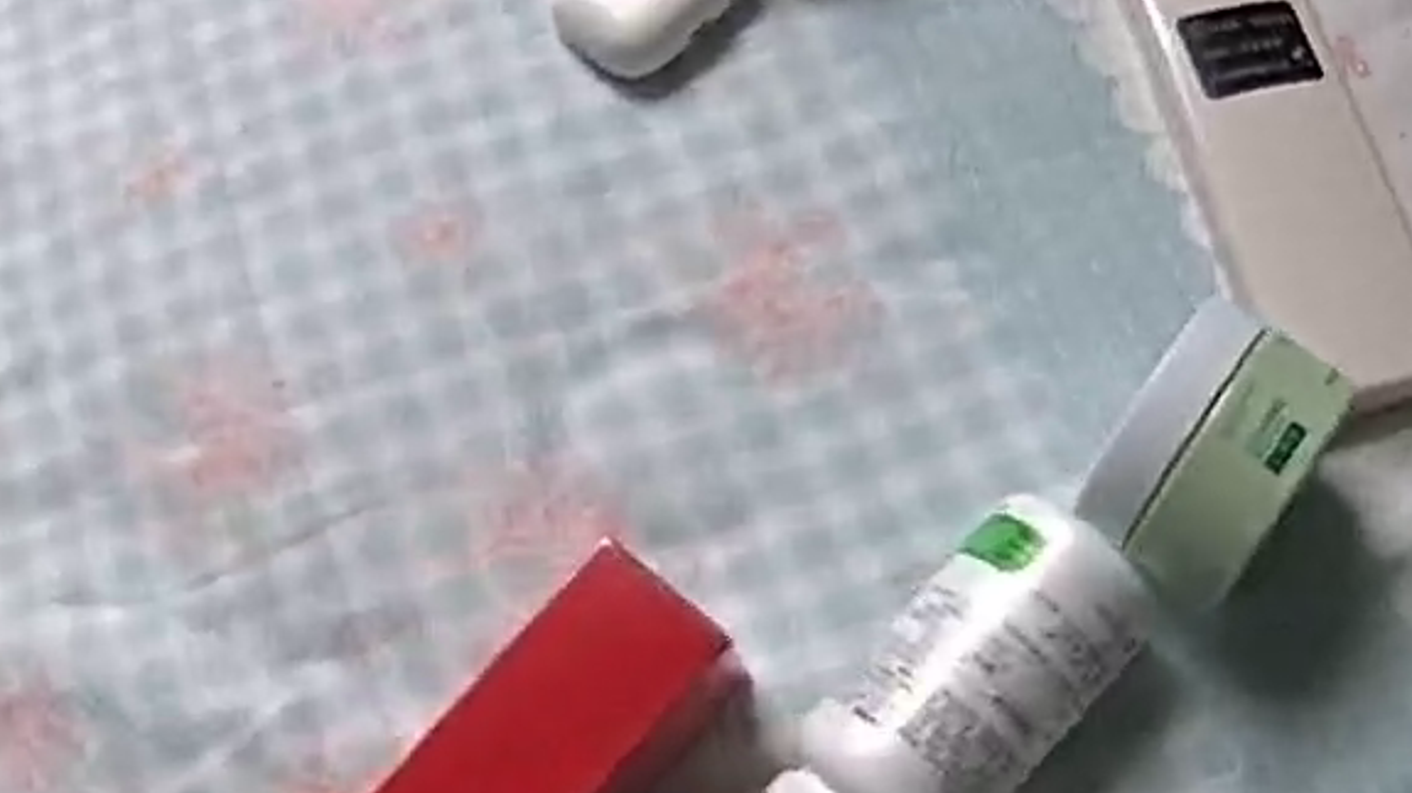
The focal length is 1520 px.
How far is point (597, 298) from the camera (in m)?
0.425
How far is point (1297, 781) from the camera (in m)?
0.363
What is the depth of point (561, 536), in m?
0.401
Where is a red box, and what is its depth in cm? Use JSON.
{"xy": [612, 676], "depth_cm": 34.7}
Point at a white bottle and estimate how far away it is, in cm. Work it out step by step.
Pixel: (1037, 610)
Opposite edges: (880, 647), (1025, 776)
Size in pixels = sqrt((1025 - 880)^2 + (776 - 647)^2) = 194 px
Actual size ≈ 4.5 cm
Distance from the camera = focal length * actual size / size in pixels = 1520 * 4.5 / 194 = 35.3 cm
